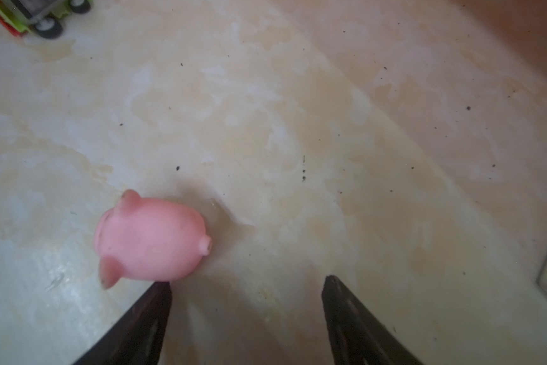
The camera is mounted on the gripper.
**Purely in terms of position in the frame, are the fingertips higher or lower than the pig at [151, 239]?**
Lower

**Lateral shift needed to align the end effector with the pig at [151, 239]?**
Left: 3.5 cm

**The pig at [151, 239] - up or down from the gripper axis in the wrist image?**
Up

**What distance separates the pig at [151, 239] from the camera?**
7.8 cm

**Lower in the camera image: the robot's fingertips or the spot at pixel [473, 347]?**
The spot at pixel [473, 347]

